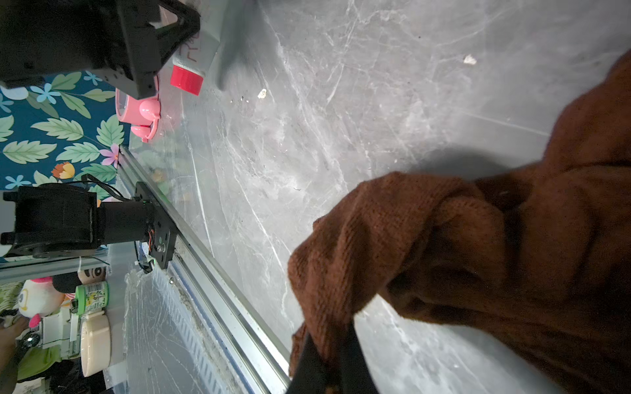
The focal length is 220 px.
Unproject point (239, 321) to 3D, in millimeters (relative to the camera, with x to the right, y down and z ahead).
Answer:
(-89, 128, 236)

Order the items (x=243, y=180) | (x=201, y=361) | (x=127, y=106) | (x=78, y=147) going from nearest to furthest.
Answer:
(x=243, y=180) → (x=201, y=361) → (x=127, y=106) → (x=78, y=147)

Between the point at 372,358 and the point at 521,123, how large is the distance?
0.496 feet

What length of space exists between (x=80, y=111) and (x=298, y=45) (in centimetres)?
65.3

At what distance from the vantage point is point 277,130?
0.677ft

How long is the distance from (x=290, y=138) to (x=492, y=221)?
0.155 meters

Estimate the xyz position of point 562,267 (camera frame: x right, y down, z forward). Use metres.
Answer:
(0.085, 0.025, 0.078)

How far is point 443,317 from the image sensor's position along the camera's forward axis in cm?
10.8

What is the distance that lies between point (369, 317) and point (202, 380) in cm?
27.3

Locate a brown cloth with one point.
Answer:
[478,255]

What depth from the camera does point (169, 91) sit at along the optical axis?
1.237 ft

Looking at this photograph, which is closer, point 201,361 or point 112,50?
point 112,50

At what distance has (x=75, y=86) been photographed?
50.3cm

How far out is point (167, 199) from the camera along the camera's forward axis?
373 mm

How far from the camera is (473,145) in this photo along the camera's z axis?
0.113 m

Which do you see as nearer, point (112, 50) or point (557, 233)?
point (557, 233)

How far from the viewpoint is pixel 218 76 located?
275mm

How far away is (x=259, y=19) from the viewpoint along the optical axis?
225mm

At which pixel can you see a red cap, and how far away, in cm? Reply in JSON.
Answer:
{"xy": [186, 80], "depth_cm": 21.4}
